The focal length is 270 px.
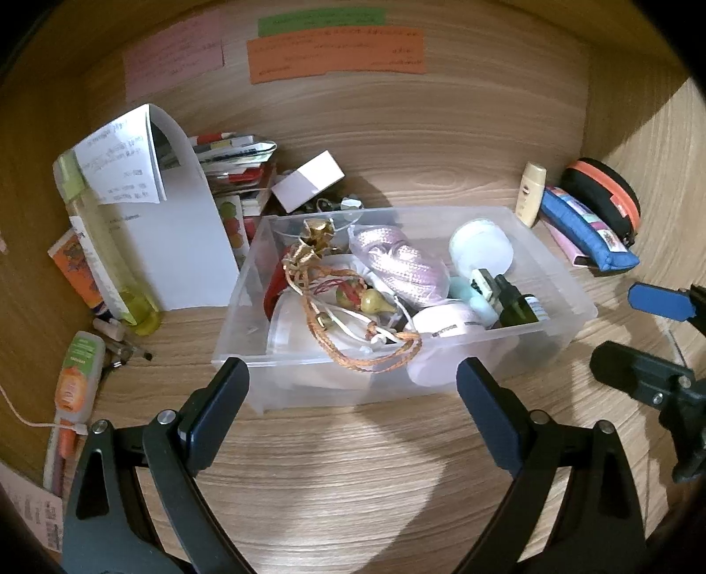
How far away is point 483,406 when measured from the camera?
8.2cm

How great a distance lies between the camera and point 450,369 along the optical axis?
0.161 meters

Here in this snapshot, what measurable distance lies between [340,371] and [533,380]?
0.544 ft

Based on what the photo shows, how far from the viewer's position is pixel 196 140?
253mm

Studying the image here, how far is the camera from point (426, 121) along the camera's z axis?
0.961 feet

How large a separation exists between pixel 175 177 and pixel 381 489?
0.896ft

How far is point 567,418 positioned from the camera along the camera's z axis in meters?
0.149

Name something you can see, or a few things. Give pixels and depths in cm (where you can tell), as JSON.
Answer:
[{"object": "braided cord", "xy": [375, 353]}, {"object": "bin", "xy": [569, 305], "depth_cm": 16.6}, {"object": "desk", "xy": [353, 486], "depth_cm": 14.1}]

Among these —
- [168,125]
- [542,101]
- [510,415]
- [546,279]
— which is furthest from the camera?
[542,101]

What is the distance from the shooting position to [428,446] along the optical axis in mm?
158

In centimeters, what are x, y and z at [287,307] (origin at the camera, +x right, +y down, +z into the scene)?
(-4.1, 1.2, 16.1)

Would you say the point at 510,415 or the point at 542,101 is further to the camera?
the point at 542,101

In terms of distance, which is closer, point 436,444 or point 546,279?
point 436,444

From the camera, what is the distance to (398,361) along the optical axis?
0.390 ft

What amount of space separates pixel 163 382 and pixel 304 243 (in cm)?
18.9

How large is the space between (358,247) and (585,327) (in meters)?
0.260

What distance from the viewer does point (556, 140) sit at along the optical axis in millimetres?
304

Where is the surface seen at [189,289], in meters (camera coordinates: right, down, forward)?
(-0.176, 0.004, 0.254)
